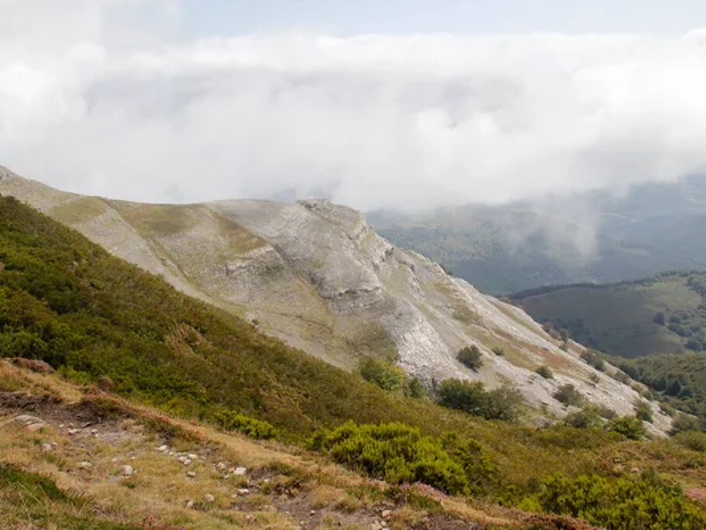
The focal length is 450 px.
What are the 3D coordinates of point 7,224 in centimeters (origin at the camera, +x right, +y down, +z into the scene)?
(-2318, -269, 3076)

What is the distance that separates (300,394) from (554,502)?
1567 centimetres

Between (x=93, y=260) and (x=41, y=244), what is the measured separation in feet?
10.6

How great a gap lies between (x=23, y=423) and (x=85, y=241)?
2461 cm

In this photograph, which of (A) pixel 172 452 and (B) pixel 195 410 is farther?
(B) pixel 195 410

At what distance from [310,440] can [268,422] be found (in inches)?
161

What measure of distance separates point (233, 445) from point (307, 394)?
40.7 feet

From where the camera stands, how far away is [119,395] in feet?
65.6

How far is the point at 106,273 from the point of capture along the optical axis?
31.3m

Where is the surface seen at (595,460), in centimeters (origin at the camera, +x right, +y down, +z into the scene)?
(1912, 1542, 3458)

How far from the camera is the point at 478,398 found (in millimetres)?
62232

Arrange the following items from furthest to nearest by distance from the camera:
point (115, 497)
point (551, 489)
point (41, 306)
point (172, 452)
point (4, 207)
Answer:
point (4, 207), point (41, 306), point (551, 489), point (172, 452), point (115, 497)

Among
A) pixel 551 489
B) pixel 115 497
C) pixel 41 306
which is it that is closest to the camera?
pixel 115 497

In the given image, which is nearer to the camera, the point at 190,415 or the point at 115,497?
the point at 115,497

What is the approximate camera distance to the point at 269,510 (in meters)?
12.7

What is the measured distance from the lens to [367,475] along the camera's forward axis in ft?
54.0

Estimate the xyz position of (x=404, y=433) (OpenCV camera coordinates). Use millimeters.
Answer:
(2242, 7292, 19183)

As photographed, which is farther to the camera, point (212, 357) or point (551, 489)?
point (212, 357)

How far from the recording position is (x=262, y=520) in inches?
475

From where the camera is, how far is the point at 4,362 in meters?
18.3

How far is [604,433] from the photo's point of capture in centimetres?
4659

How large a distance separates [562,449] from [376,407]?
19.4 metres

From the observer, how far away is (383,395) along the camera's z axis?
121ft
